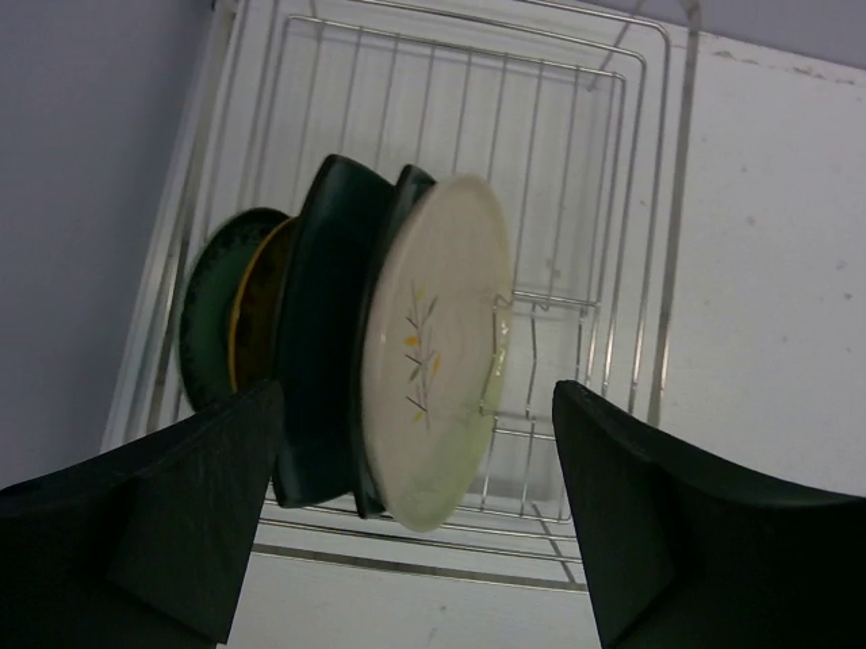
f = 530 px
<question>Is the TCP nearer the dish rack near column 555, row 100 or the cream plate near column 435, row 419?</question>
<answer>the cream plate</answer>
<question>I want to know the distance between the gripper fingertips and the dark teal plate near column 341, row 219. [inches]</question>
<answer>5.0 in</answer>
